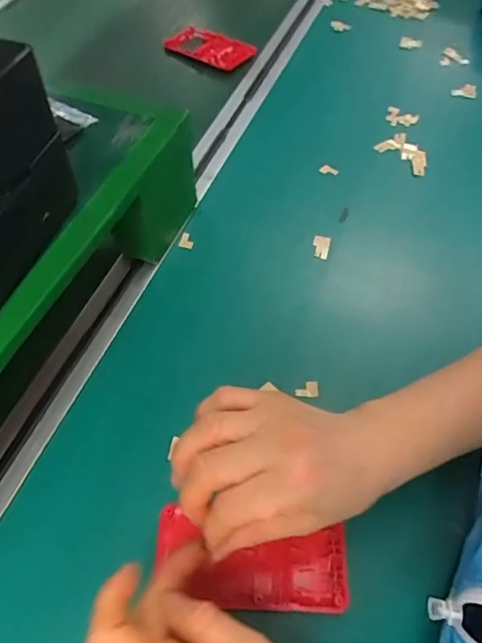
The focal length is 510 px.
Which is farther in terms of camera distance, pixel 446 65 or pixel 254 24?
pixel 254 24

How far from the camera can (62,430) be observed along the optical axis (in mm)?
578

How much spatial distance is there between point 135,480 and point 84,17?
3.128 ft

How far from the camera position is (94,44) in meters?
1.080

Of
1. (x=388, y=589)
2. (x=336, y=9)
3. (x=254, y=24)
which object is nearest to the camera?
(x=388, y=589)

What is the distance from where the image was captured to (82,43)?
1.060 metres

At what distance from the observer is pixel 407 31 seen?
71.2 centimetres

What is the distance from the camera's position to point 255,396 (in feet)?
0.933

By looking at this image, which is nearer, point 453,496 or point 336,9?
point 453,496

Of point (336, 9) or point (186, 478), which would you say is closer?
point (186, 478)

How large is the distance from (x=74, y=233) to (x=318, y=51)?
0.482 m

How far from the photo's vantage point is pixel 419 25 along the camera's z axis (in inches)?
28.15

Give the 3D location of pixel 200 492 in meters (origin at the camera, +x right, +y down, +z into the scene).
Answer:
(-0.021, 0.088, 0.259)

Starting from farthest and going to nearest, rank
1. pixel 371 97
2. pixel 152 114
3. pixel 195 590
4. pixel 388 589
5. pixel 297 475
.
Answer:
pixel 371 97 → pixel 152 114 → pixel 388 589 → pixel 195 590 → pixel 297 475

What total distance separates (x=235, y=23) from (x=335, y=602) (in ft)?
3.576

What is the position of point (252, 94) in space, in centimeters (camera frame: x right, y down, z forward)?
(1.4, -27.8, 62.4)

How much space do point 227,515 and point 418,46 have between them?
0.681 metres

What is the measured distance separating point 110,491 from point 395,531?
0.345m

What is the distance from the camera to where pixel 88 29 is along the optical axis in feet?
3.473

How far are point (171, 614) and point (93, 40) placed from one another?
3.768 ft

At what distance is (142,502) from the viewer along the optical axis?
23.55 inches

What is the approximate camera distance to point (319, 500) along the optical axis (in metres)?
0.257

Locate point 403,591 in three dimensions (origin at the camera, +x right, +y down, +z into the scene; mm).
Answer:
(110, 182, 344)
